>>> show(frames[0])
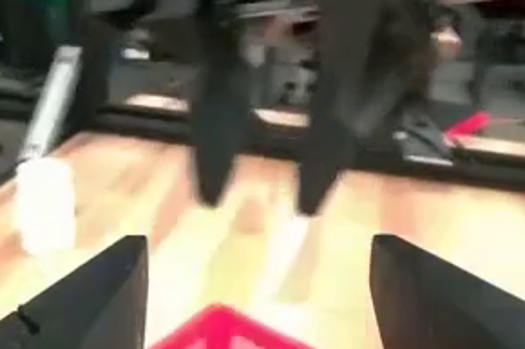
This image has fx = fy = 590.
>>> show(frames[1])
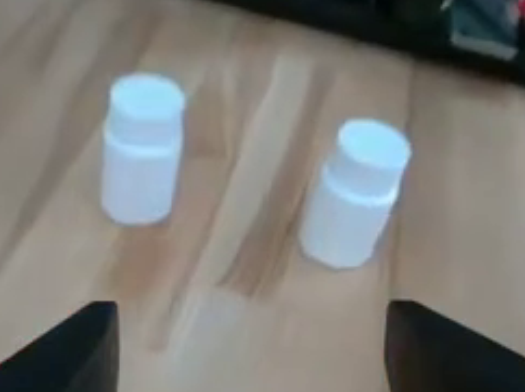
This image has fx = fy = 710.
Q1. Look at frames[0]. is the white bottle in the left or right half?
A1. Left

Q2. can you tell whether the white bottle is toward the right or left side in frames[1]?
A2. Right

